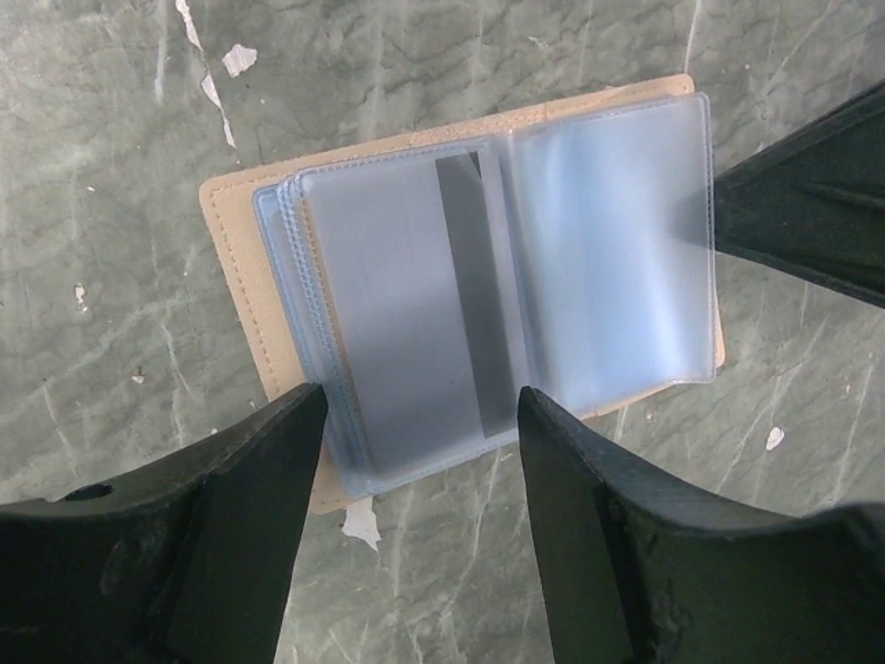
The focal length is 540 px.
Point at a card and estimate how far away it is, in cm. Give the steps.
Location: (479, 298)
Opposite edges: (464, 155), (509, 425)
Apparent size = sqrt((509 - 464)**2 + (425 - 155)**2) = 274 px
Physical size ~ 8.4 cm
Depth = focal length * physical size / apparent size = 540 * 8.4 / 274 = 16.6 cm
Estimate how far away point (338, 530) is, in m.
0.176
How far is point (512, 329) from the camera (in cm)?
16.9
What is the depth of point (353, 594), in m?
0.183
